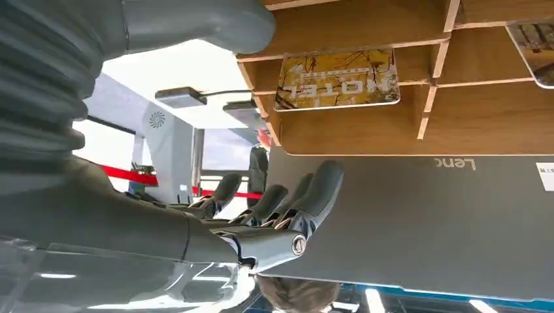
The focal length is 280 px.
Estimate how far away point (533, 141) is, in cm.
17.1
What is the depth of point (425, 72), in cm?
14.9
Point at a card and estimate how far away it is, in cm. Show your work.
Position in the image: (338, 78)
Opposite edges: (278, 84), (397, 75)
Apparent span = √((397 - 278)² + (84 - 75)²) = 119 px
True span ≈ 5.4 cm
Depth = focal length · true span / apparent span = 280 · 5.4 / 119 = 12.7 cm
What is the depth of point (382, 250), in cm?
25.7
